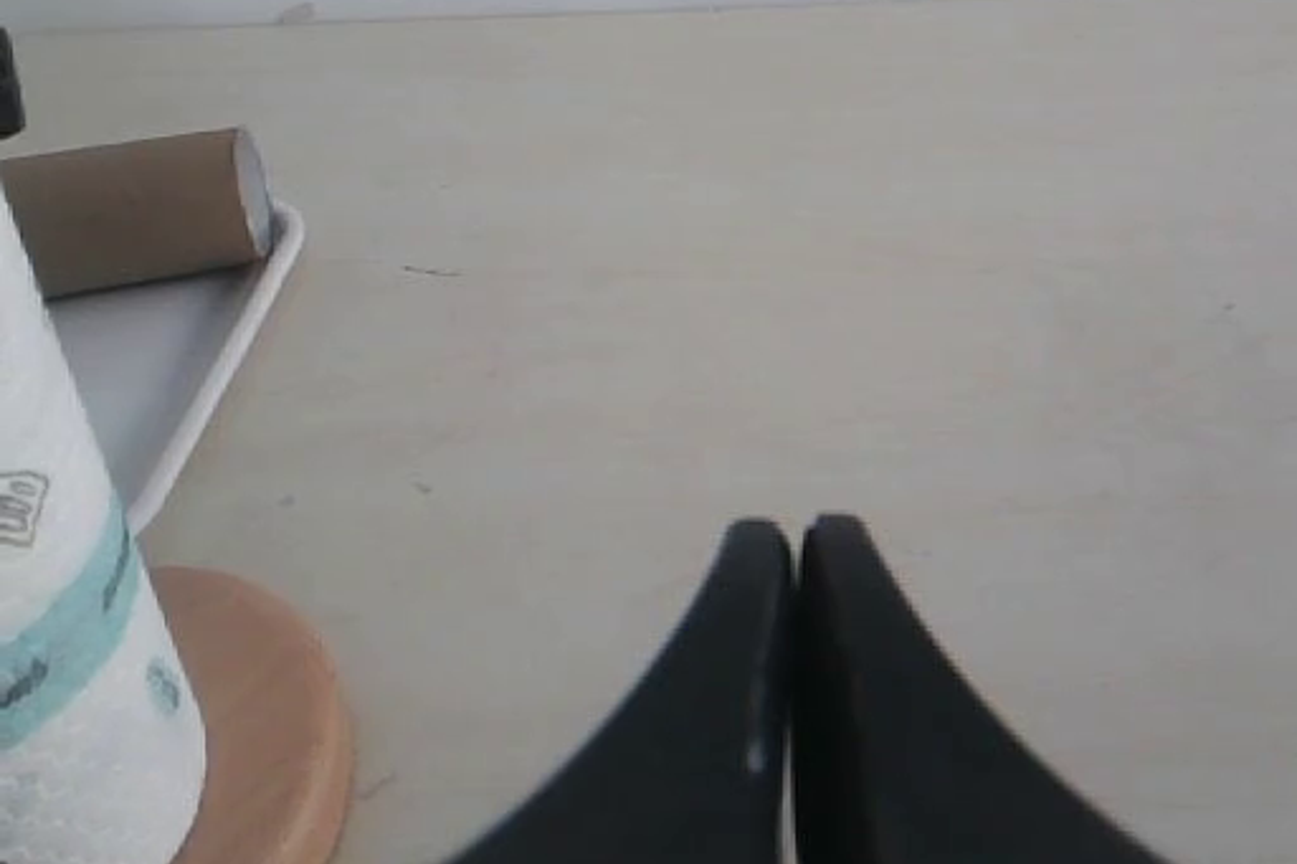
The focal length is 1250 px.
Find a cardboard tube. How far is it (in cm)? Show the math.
Position in the image: (165, 206)
Edges: (128, 142), (147, 279)
Span in pixels = √((147 − 128)² + (279 − 142)²) = 138 px
Actual span ≈ 5.0 cm
Depth = focal length × actual span / span in pixels = 1250 × 5.0 / 138 = 45.3 cm
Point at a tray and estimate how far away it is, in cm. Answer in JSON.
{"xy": [155, 350], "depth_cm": 42.7}
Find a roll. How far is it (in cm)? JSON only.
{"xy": [105, 758], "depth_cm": 22.4}
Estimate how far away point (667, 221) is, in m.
0.489
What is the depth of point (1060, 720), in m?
0.298
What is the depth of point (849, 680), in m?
0.087
